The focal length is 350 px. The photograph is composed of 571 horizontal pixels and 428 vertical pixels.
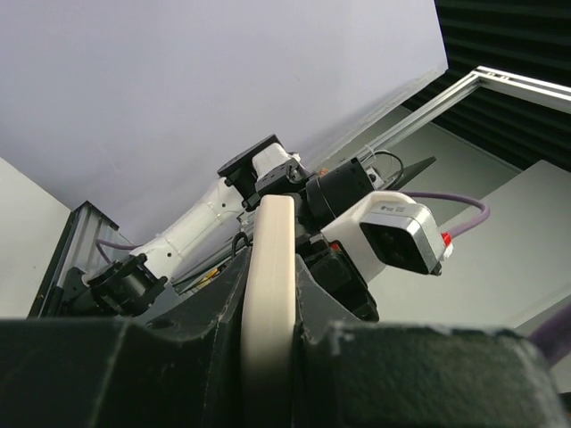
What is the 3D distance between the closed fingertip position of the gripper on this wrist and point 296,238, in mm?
96

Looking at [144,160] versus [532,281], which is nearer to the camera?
[144,160]

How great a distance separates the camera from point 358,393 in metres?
0.04

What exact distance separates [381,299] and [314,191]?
2.58 metres

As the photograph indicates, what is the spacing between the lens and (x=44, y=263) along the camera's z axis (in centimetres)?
55.5

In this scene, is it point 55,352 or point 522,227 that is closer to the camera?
point 55,352

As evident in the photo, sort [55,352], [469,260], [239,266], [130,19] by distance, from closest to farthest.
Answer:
[55,352]
[239,266]
[130,19]
[469,260]

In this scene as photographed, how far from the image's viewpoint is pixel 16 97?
61.5 centimetres

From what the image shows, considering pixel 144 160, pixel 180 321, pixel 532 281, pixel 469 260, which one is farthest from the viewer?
pixel 469 260

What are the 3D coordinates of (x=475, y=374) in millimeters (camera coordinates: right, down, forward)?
(17, 14, 31)

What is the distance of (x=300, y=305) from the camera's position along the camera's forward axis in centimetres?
8.9

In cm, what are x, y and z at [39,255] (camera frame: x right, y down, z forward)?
(-39.2, 6.0, 55.8)

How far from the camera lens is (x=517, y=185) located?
9.572ft

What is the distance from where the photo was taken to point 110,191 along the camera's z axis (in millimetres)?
770

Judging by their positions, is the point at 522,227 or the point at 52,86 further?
the point at 522,227

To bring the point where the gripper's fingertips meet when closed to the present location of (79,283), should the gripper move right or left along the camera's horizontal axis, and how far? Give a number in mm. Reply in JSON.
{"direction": "left", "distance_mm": 335}

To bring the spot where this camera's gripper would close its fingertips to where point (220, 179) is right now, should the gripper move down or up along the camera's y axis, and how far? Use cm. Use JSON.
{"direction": "up", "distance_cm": 8.1}

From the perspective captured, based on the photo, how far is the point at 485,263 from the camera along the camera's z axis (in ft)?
8.49

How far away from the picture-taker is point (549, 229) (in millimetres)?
2576

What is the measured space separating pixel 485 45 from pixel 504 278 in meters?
1.76

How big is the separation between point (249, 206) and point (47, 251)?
34.4 cm

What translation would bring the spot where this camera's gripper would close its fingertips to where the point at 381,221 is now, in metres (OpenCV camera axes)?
(0.066, -0.015, 0.069)

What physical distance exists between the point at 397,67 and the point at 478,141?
9.706 ft

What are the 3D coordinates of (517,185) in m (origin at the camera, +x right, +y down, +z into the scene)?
(1.964, -0.269, 2.911)

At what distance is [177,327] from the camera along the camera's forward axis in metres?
0.07

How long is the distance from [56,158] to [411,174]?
0.73 meters

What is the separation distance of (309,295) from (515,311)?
2.77 m
